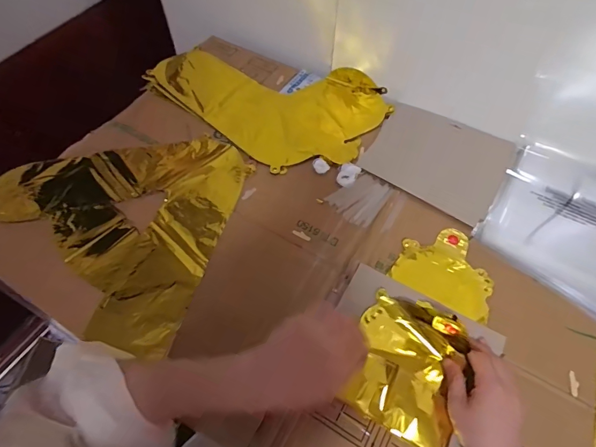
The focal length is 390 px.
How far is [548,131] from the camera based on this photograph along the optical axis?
635 mm

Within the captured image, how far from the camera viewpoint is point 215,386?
37.3 centimetres

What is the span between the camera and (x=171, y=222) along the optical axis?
56.1cm

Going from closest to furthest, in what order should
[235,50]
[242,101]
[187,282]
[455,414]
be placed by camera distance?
[455,414] < [187,282] < [242,101] < [235,50]

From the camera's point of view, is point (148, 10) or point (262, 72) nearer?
point (262, 72)

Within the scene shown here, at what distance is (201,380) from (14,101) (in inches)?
31.94

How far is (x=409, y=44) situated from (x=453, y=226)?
302 millimetres

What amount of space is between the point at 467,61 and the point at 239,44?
1.753 ft

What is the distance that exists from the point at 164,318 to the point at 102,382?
0.13m

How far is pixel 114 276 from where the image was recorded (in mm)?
515

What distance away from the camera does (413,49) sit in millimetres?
637

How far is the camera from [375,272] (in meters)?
0.52

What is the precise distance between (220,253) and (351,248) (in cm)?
18.0

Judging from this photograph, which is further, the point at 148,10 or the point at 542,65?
the point at 148,10

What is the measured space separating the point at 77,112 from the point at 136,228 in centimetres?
69.1

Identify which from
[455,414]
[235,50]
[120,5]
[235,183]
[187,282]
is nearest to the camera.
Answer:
[455,414]

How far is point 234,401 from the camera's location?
14.96 inches

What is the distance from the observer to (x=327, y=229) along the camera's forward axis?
55.8cm

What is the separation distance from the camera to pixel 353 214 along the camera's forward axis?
57.0 cm

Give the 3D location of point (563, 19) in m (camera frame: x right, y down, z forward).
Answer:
(0.356, -0.274, 0.540)

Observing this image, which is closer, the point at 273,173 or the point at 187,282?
the point at 187,282

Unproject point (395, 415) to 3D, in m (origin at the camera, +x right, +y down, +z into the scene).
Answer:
(0.105, 0.208, 0.430)

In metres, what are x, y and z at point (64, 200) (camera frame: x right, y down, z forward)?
(-0.351, -0.035, 0.574)
